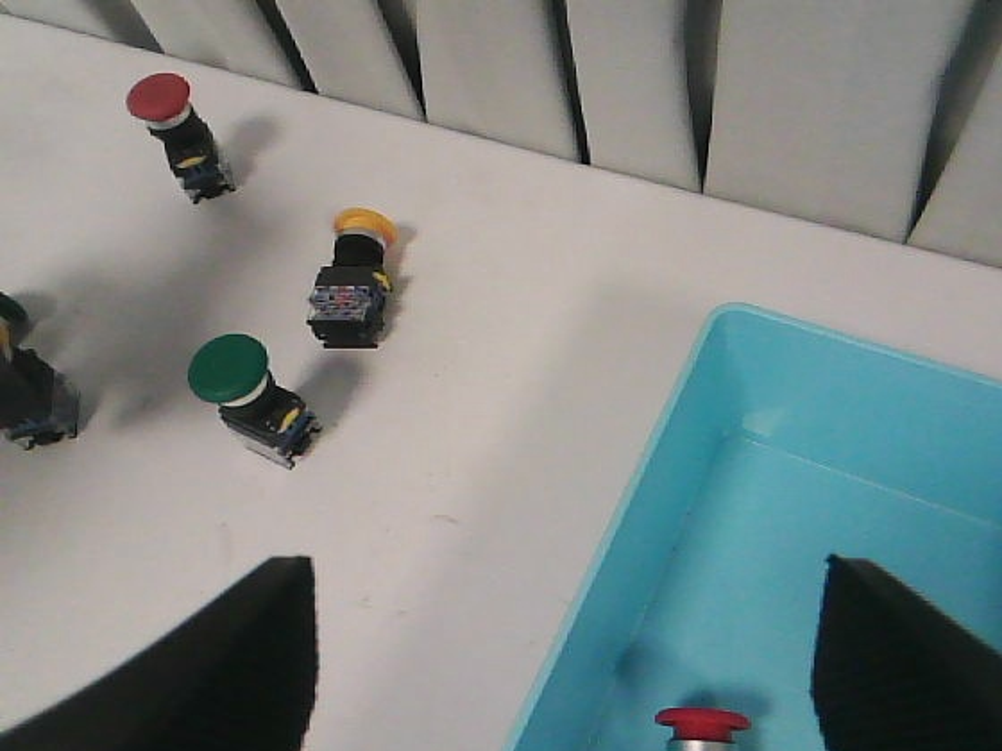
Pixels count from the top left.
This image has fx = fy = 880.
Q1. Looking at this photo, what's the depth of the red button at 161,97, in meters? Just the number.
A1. 0.536

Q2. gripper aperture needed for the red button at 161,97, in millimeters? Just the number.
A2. 38

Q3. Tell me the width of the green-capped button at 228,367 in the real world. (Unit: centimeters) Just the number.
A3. 3.9

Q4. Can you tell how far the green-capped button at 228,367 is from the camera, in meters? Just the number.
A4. 0.426

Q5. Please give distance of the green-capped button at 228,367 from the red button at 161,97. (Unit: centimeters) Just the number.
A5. 21.6

